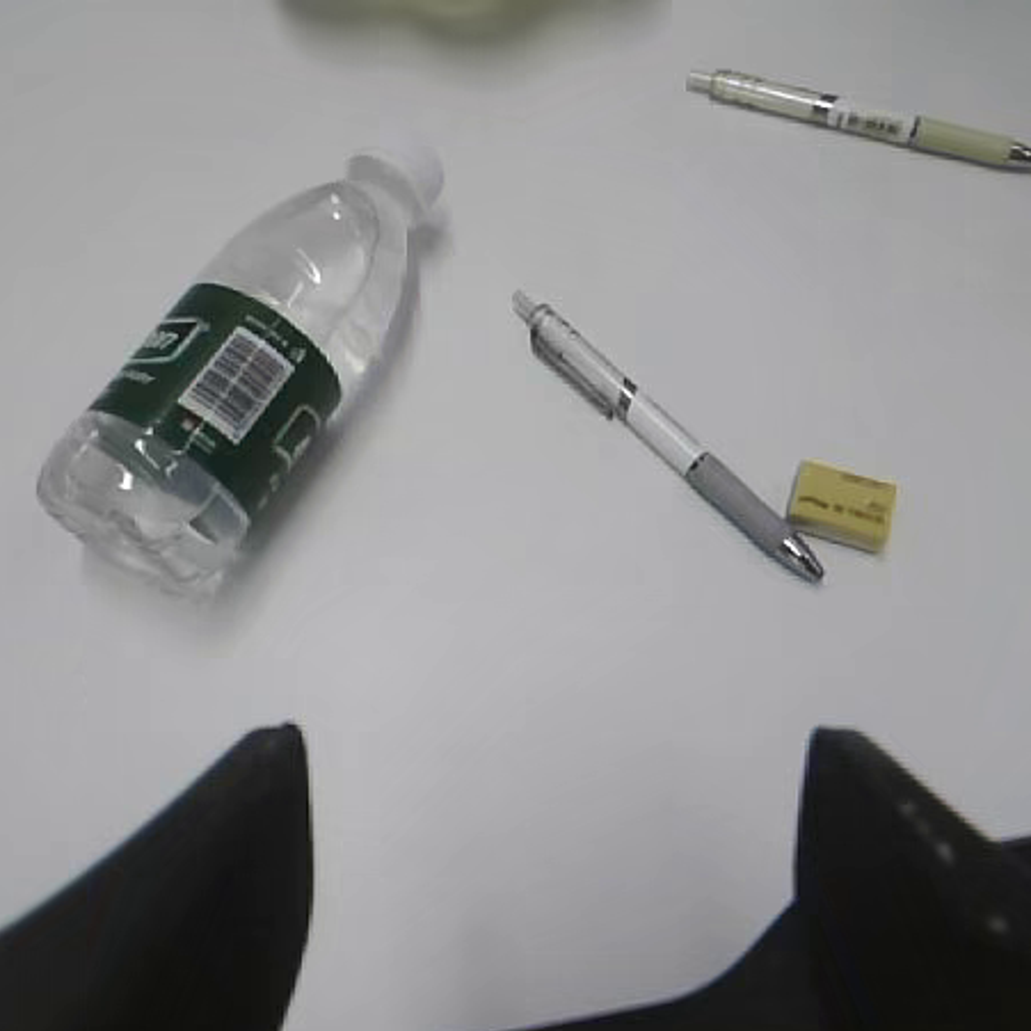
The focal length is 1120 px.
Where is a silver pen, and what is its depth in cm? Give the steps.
Pixel: (558, 344)
Endpoints: (515, 305), (819, 580)
Apparent span = sqrt((819 - 515)^2 + (580 - 305)^2) = 410 px
Actual span: about 14.6 cm
Distance = focal length * actual span / apparent span = 1120 * 14.6 / 410 = 39.9 cm
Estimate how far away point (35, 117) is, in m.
0.454
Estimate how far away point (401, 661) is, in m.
0.349
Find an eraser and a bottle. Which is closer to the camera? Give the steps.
Eraser: pixel (837, 504), depth: about 36.8 cm
Bottle: pixel (184, 451), depth: about 31.5 cm
Compare the depths: 31.5 < 36.8
Answer: bottle
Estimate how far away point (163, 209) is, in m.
0.433
